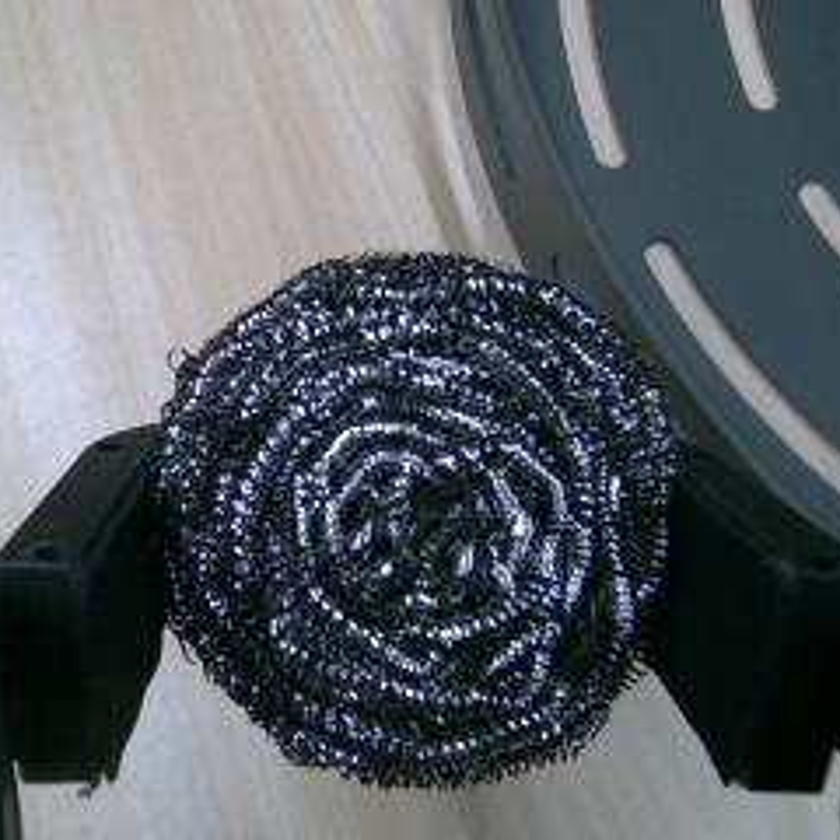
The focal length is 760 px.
Measure the width of the round steel-wool scourer from the image. Use inches.
1.8
